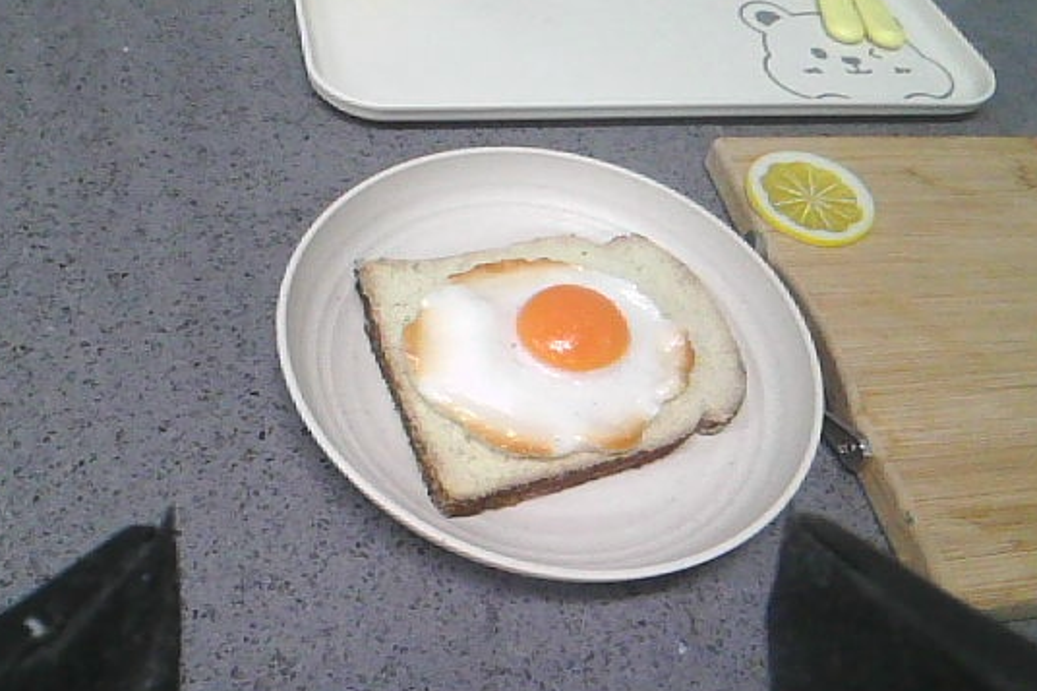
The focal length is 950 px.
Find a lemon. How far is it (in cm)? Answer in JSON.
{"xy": [807, 194], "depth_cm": 42.8}
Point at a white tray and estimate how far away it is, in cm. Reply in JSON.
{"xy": [463, 26], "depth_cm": 49.9}
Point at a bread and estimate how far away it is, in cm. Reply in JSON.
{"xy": [473, 479], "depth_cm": 30.8}
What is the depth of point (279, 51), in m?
0.46
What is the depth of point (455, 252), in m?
0.39
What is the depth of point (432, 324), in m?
0.33
